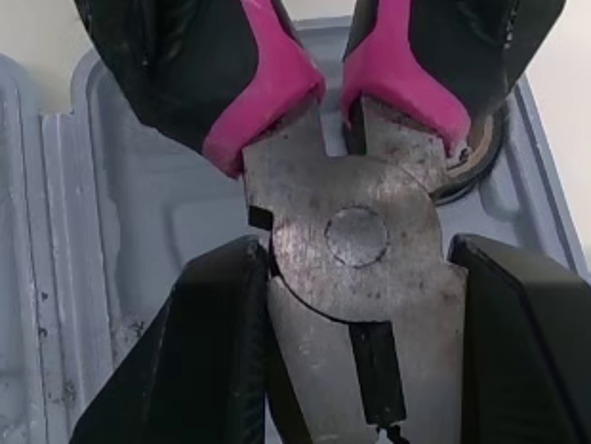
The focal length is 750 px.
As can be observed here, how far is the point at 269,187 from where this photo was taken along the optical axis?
87 millimetres

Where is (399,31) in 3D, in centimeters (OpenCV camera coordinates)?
(1.2, -2.2, 8.6)

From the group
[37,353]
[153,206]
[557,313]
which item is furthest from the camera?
[153,206]

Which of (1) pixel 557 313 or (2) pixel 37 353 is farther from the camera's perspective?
(2) pixel 37 353

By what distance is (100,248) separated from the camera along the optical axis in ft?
0.583

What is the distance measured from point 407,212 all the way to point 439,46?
20 mm

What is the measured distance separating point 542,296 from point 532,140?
0.139m

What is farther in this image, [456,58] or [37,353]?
[37,353]

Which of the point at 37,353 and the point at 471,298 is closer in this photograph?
the point at 471,298

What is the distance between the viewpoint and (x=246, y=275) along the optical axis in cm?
7.9

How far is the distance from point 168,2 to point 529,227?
0.141m

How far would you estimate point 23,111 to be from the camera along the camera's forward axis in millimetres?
180

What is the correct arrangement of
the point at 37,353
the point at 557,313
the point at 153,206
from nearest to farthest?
the point at 557,313, the point at 37,353, the point at 153,206

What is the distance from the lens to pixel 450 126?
0.088m

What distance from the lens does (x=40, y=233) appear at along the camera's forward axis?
0.173 m

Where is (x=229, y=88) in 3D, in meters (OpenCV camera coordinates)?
(-0.008, -0.015, 0.084)

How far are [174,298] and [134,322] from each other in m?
0.108

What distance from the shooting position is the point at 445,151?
0.296 ft

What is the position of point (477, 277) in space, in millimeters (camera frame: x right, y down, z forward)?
(20, 6, 83)

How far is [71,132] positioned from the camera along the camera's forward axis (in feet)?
0.608

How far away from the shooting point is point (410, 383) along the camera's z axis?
3.33 inches

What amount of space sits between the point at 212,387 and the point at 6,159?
13.1 cm

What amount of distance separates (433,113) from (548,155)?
0.125 meters
